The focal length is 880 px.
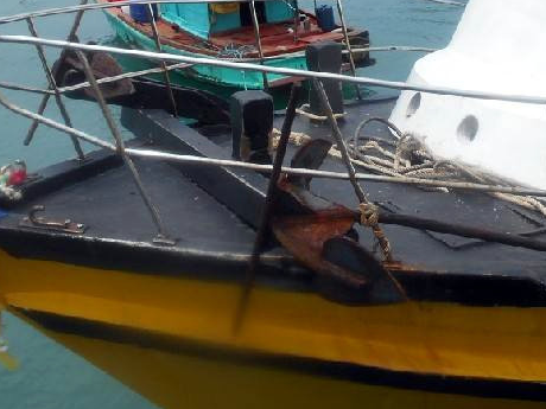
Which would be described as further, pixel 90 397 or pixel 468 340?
pixel 90 397

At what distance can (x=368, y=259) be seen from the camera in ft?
11.1

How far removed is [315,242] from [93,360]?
1307 mm

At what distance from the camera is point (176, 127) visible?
4.73 metres

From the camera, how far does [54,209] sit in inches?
168

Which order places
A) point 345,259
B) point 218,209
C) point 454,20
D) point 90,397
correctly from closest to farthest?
1. point 345,259
2. point 218,209
3. point 90,397
4. point 454,20

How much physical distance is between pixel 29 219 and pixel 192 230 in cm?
70

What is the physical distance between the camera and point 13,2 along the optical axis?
2677cm

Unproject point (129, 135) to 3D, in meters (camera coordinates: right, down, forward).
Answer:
(-2.02, -1.00, 12.91)

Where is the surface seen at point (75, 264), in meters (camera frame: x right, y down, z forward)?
(-0.82, 0.25, 3.89)

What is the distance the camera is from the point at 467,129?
4.69 metres

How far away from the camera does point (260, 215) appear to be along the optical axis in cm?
371

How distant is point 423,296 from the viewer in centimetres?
358

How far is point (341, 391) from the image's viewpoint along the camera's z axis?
12.8ft

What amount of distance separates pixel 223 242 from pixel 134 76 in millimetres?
1670

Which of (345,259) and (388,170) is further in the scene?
(388,170)

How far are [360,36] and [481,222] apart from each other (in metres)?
11.6

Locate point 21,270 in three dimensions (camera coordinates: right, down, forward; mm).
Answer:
(-1066, 277, 4001)

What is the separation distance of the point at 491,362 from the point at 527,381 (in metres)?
0.17

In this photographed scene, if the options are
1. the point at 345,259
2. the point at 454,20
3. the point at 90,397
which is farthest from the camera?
the point at 454,20

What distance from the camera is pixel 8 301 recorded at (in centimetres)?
409

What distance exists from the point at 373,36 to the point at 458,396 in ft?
57.3

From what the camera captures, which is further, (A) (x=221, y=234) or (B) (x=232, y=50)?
(B) (x=232, y=50)
